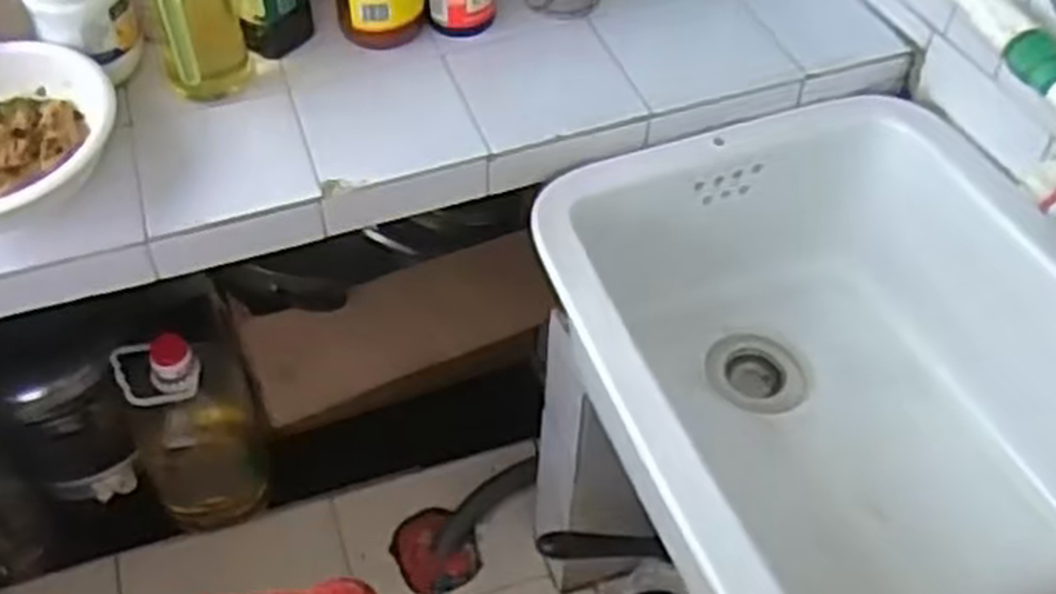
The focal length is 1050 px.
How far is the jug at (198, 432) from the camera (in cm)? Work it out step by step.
Endpoints: (166, 331), (225, 527)
Real span ≈ 26.1 cm
Span in pixels = sqrt((225 - 166)^2 + (527 - 331)^2) = 205 px
Depth = focal length * real span / span in pixels = 1050 * 26.1 / 205 = 133.7 cm
